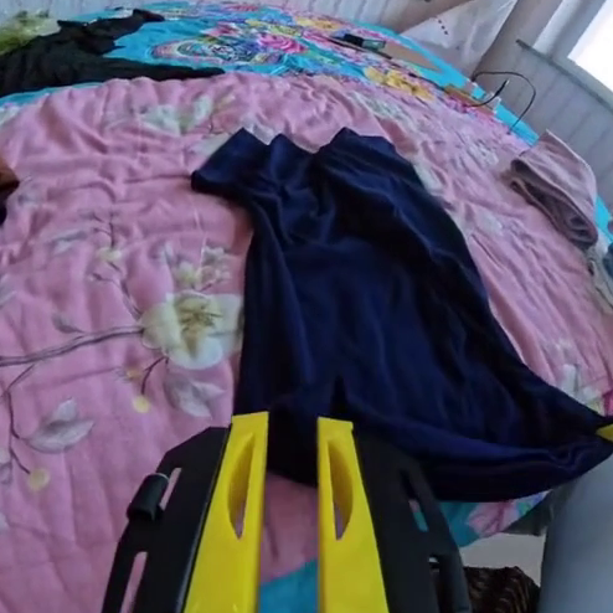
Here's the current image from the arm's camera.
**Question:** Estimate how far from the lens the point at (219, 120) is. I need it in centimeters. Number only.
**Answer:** 52.4

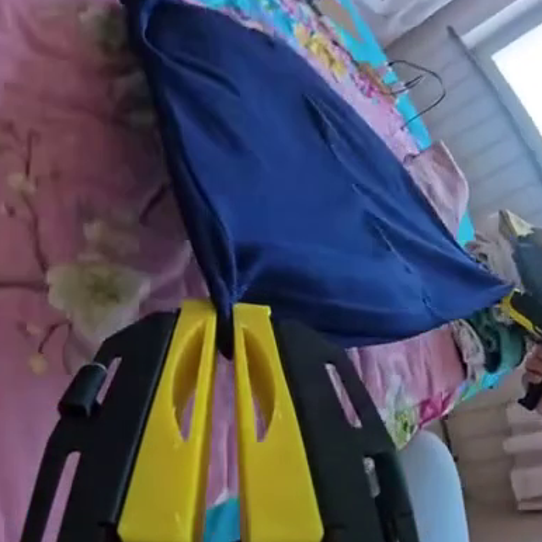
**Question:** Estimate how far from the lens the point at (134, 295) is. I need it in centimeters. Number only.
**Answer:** 34.7

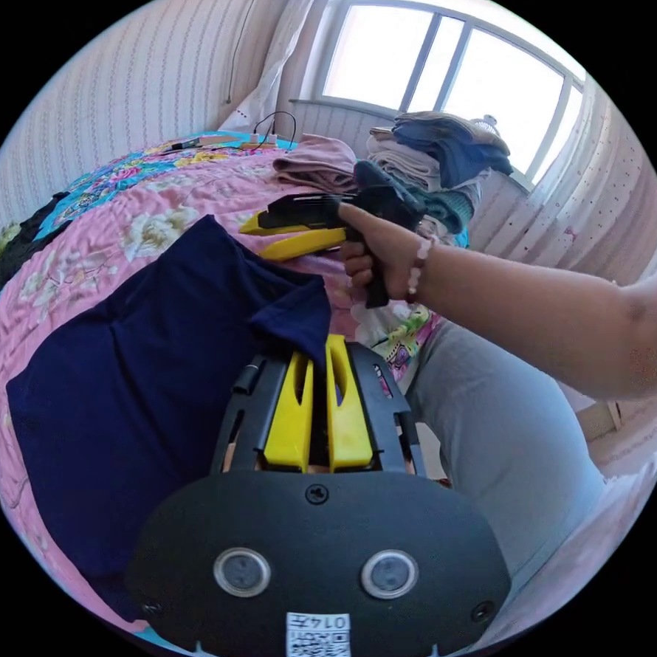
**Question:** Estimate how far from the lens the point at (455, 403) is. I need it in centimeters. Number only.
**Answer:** 23.8

